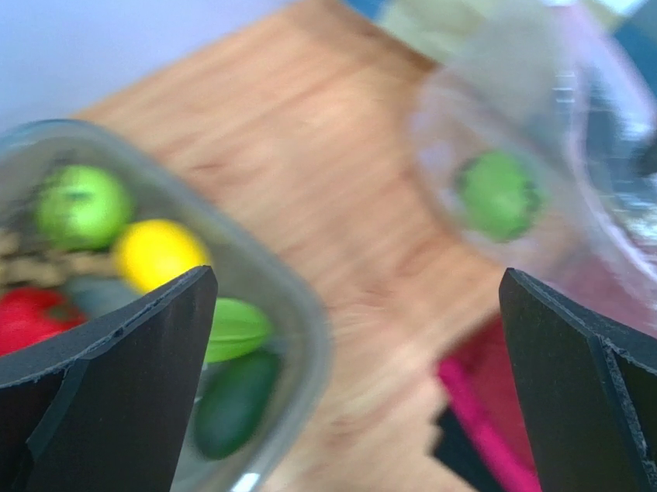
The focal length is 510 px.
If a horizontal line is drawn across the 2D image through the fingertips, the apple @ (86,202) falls above it.
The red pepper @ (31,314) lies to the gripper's left.
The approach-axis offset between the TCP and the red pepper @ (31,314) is 4.5 in.
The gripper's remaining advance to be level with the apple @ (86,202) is 8.2 in.
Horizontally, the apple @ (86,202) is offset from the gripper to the left.
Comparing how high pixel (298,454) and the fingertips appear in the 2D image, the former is lower.
